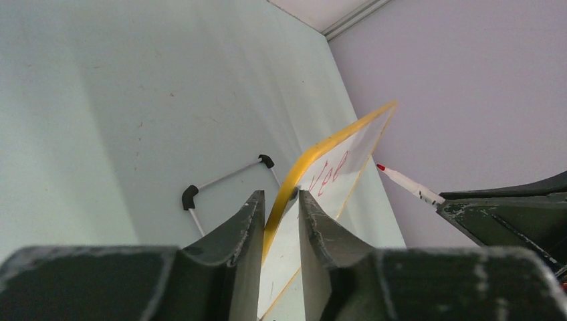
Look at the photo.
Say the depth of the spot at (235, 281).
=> Approximately 52 millimetres.
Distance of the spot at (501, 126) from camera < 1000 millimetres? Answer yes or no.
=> Yes.
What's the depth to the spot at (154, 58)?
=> The camera is 316 millimetres from the spot at (154, 58).
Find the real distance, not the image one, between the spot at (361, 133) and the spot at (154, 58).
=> About 239 millimetres.
